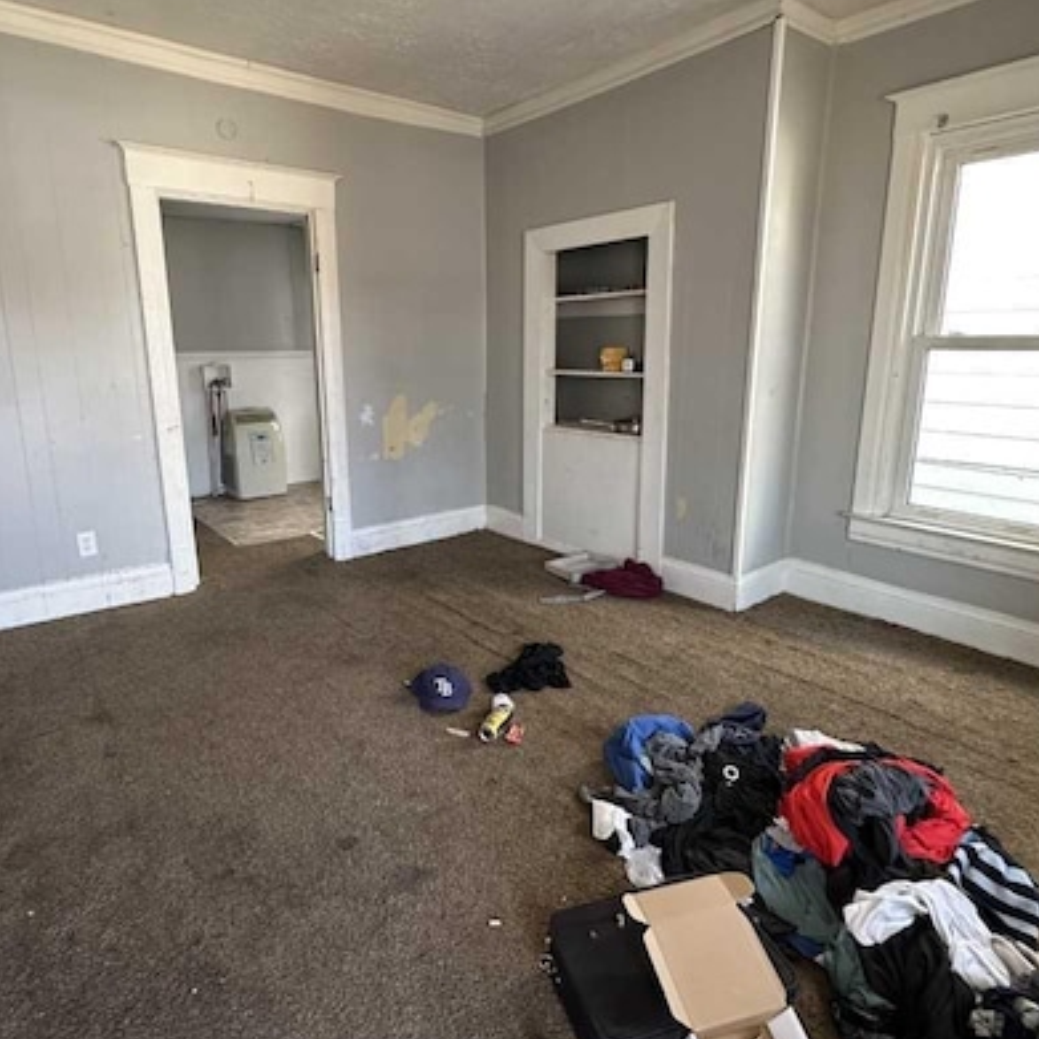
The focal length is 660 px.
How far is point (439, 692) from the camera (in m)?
2.420
